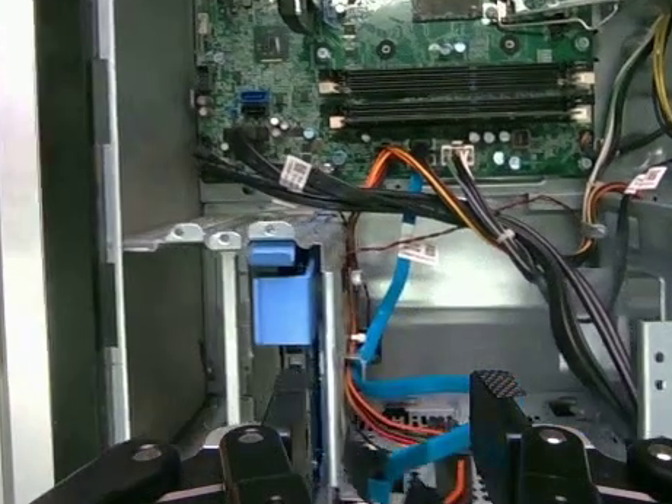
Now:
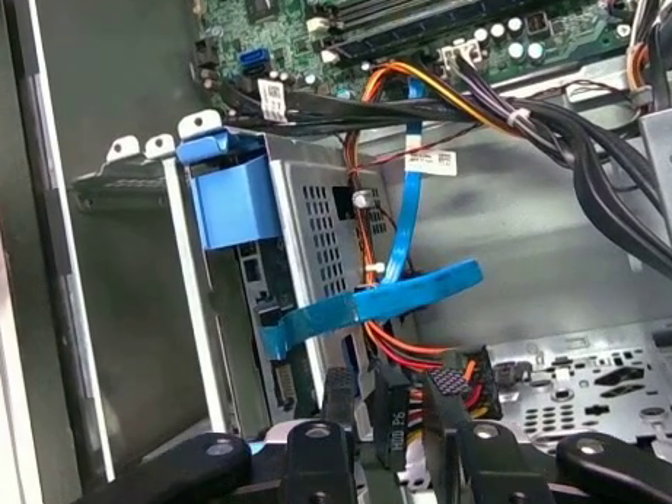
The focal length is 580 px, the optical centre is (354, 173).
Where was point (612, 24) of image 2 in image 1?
[578, 154]
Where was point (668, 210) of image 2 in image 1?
[645, 391]
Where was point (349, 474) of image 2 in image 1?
on the gripper
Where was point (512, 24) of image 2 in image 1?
[502, 135]
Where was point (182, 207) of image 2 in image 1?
[235, 299]
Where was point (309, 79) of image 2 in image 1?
[308, 133]
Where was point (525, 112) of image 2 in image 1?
[511, 233]
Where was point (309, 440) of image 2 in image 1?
on the gripper
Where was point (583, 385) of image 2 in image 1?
hidden
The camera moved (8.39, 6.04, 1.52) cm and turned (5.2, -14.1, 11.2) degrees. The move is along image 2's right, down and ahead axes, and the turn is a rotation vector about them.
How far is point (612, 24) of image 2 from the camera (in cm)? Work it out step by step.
In image 1: (578, 154)
Lens distortion: small
With the camera's turn undone = (578, 154) rotated by (-5.2, 14.1, -11.2) degrees = (757, 143)
Shift in x = 757 - 612 = 145 px
Pixels from centre = 757 - 354 = 403 px
Depth = (focal length · move right - pixels from centre · move ahead) / shift = (580 · 8.39 - 403 · 1.52) / 145 = (4866.2 - 612.56) / 145 = 4253.64 / 145 = 29.3 cm
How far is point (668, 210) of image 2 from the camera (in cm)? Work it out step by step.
In image 1: (645, 391)
Lens distortion: small
With the camera's turn undone = (645, 391) rotated by (-5.2, 14.1, -11.2) degrees = (926, 411)
Shift in x = 926 - 668 = 258 px
Pixels from centre = 926 - 354 = 572 px
Depth = (focal length · move right - pixels from centre · move ahead) / shift = (580 · 8.39 - 572 · 1.52) / 258 = (4866.2 - 869.44) / 258 = 3996.76 / 258 = 15.5 cm
